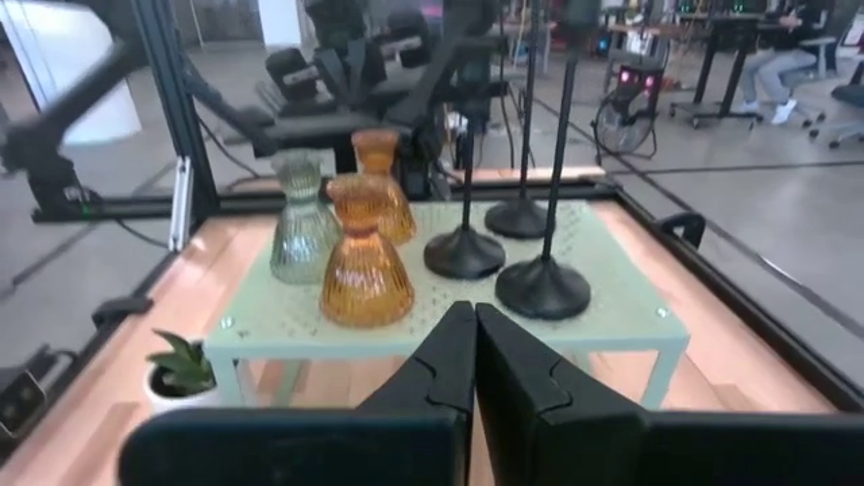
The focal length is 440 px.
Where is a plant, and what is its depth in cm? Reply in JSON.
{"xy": [184, 363], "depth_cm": 33.9}
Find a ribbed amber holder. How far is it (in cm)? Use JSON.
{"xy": [367, 292], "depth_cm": 29.1}
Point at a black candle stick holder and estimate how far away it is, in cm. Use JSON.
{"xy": [542, 289], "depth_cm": 30.3}
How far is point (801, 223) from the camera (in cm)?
267.8
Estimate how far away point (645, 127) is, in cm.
376.9
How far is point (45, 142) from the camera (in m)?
0.671
